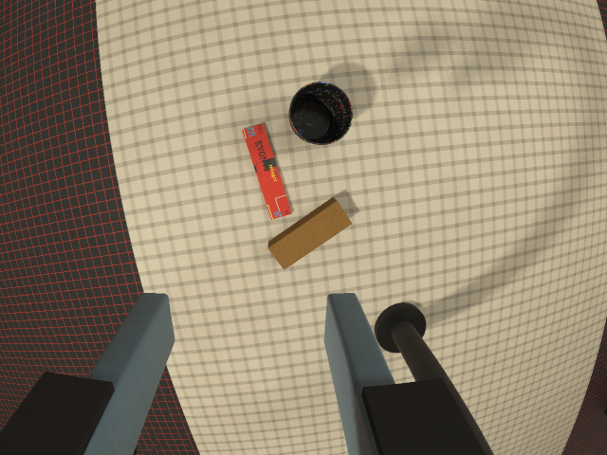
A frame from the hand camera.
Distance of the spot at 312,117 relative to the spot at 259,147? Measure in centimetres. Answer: 9.0 centimetres
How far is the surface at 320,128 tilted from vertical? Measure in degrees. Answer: 89 deg
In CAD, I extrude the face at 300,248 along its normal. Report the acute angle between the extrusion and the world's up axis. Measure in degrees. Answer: 0 deg
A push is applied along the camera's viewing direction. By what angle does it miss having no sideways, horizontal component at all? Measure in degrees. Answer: 13 deg
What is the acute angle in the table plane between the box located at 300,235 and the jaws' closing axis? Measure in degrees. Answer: 35 deg
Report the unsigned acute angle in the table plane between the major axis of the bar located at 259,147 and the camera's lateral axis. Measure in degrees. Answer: 73 deg
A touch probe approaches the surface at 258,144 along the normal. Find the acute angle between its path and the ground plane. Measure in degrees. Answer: 90 deg
